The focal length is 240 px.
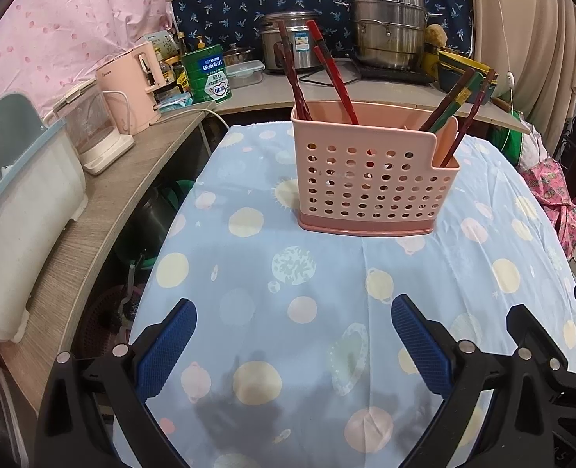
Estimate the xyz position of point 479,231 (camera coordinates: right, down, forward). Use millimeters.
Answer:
(277, -2, 266)

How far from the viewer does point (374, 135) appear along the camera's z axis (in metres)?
0.188

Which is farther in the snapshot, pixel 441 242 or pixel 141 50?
pixel 141 50

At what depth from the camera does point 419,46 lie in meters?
0.546

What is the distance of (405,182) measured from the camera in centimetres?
22.4

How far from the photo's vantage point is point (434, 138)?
178 millimetres

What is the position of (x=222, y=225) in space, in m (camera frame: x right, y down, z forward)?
(-0.089, -0.011, 0.321)

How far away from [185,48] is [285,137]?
831 mm

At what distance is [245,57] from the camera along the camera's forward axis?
32.18 inches

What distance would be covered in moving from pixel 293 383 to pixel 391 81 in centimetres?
88.1

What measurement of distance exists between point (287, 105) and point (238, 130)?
0.166m

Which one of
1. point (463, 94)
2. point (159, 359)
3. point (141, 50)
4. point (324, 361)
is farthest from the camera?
point (141, 50)

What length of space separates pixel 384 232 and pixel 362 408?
20.6cm

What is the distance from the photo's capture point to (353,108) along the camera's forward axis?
0.230 metres

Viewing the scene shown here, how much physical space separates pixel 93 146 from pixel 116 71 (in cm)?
20.9

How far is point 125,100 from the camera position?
1.460 feet

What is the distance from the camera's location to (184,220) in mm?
338

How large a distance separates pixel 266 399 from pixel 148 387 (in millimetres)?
167

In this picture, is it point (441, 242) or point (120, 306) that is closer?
point (441, 242)

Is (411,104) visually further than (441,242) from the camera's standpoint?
Yes

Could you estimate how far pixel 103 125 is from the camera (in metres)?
0.505

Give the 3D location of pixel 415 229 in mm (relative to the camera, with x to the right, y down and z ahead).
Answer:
(164, -5, 280)

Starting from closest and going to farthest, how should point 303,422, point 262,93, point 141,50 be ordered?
point 303,422 → point 141,50 → point 262,93
